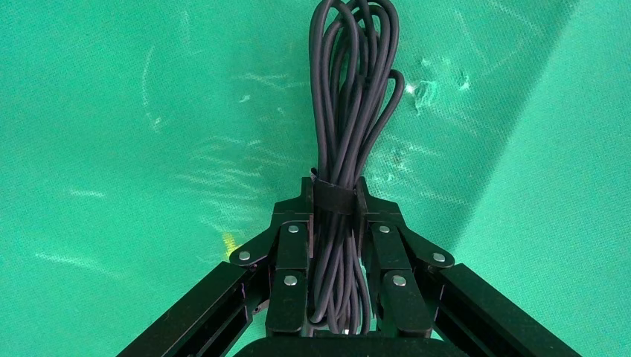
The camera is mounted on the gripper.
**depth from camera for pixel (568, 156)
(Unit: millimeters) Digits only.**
165

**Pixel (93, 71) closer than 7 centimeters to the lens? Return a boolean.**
False

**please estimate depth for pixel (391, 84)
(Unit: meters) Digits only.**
0.159

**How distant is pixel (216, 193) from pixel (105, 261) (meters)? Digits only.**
0.077

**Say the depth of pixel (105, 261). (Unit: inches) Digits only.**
7.2

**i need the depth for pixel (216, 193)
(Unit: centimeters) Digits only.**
17.3

